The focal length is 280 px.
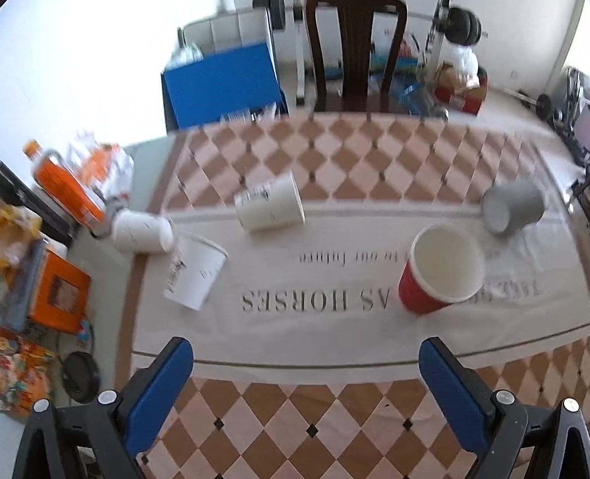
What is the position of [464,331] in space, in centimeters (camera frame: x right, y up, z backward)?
(23.6, -12.5, -31.5)

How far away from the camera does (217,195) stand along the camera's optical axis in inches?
18.26

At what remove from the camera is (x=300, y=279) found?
37.7 cm

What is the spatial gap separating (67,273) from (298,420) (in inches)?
17.00

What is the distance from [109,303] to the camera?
0.383m

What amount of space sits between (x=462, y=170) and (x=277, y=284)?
1.338 ft

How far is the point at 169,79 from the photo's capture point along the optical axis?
874 mm

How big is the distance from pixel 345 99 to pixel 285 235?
98.5 centimetres

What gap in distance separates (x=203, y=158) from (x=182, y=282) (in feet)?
0.951

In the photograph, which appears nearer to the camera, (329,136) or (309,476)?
(309,476)

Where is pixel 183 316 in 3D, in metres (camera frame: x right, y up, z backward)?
(-0.161, -0.109, -0.363)

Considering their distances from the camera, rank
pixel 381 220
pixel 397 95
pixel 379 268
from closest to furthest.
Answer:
pixel 379 268 → pixel 381 220 → pixel 397 95

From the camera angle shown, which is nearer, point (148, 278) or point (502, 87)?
point (148, 278)

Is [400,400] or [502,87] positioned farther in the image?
[502,87]

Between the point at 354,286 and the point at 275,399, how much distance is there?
0.600 ft

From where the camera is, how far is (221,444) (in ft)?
0.892

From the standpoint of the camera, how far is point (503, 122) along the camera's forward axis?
162.8cm

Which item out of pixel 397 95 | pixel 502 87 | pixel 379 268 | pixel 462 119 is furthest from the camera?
pixel 502 87

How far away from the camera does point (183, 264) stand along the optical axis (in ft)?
1.093

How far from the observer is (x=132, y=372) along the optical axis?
0.324m

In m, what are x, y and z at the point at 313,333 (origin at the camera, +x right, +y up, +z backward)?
(0.024, -0.121, -0.339)

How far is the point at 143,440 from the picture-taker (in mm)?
60

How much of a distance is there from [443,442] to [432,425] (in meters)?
0.034
